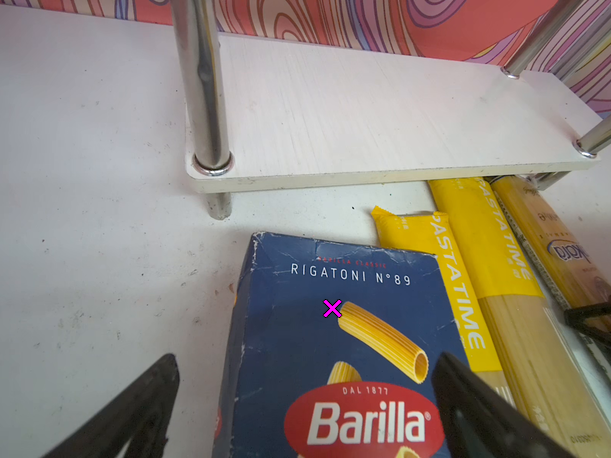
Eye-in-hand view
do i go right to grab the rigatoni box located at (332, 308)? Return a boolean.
true
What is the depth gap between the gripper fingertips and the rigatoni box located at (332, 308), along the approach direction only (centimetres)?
approx. 6.1 cm
